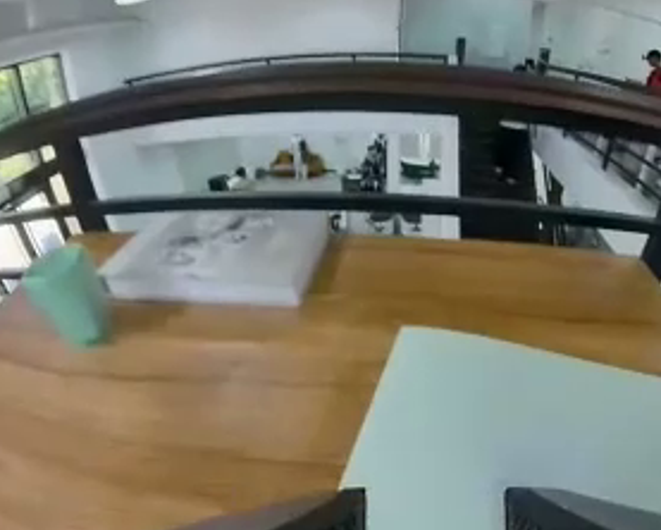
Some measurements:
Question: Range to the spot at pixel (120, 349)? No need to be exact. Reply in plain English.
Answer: From the lens, the spot at pixel (120, 349) is about 15 inches away.

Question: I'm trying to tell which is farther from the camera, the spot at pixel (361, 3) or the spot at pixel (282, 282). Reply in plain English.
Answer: Comparing how far the spot at pixel (361, 3) and the spot at pixel (282, 282) are from the camera, the farther is the spot at pixel (361, 3).

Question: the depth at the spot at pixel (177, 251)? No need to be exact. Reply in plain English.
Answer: The depth of the spot at pixel (177, 251) is 19 inches.

